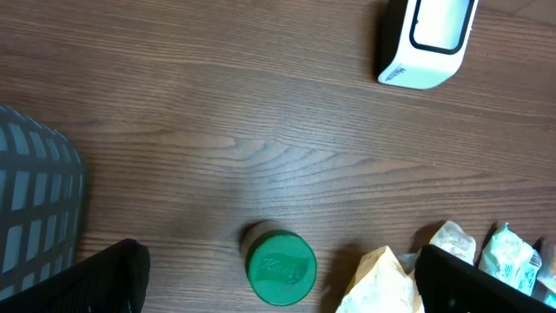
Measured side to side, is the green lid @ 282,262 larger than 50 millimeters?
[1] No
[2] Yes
[2] Yes
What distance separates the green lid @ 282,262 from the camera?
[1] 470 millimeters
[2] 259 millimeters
[2] 259 millimeters
